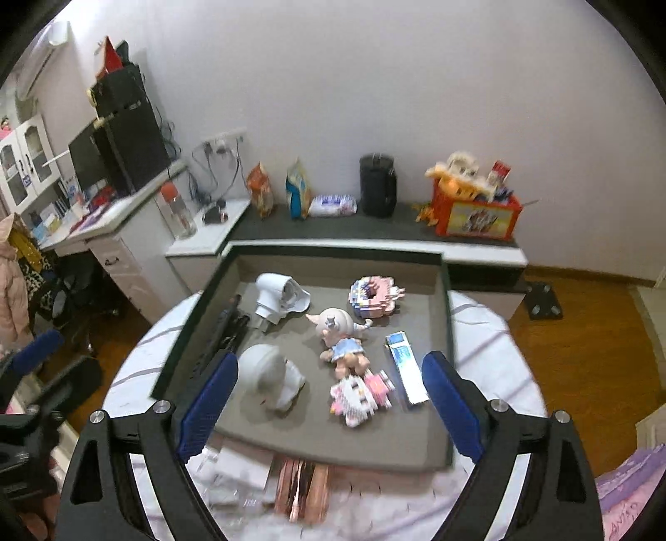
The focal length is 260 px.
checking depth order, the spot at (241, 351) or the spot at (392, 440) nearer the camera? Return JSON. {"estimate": "spot at (392, 440)"}
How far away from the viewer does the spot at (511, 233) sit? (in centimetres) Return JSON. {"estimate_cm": 79.1}
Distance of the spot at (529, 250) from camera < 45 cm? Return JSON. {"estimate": false}
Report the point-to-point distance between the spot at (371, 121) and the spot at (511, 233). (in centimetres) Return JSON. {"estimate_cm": 68.9}
